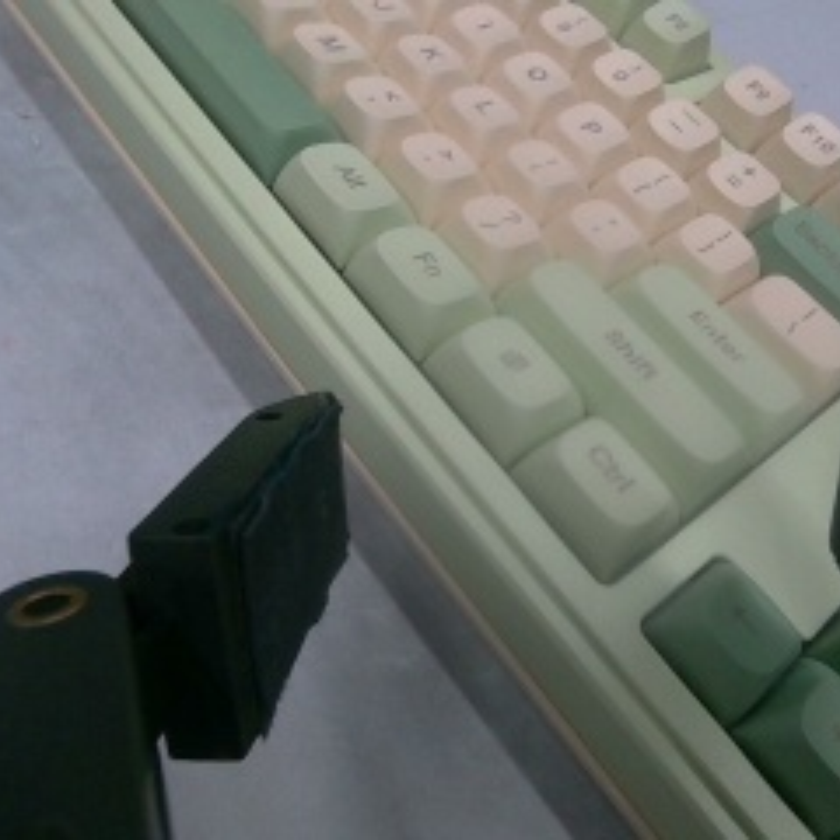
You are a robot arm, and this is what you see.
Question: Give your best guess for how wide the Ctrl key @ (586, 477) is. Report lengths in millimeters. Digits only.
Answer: 22

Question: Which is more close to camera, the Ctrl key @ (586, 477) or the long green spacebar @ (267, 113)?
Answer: Ctrl key

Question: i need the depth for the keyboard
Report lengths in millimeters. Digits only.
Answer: 143

